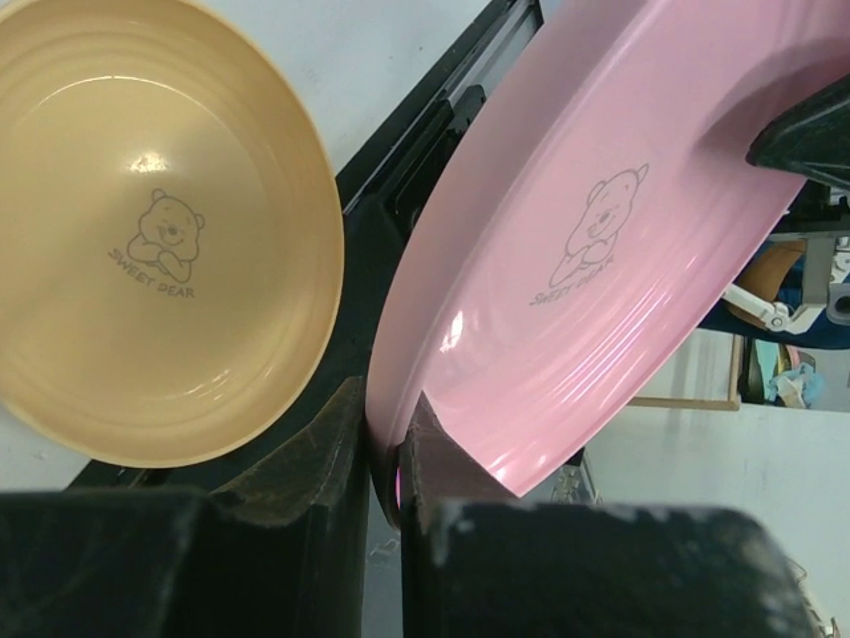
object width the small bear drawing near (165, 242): 0.030 meters
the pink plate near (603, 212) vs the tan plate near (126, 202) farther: The tan plate
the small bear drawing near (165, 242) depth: 0.260 meters
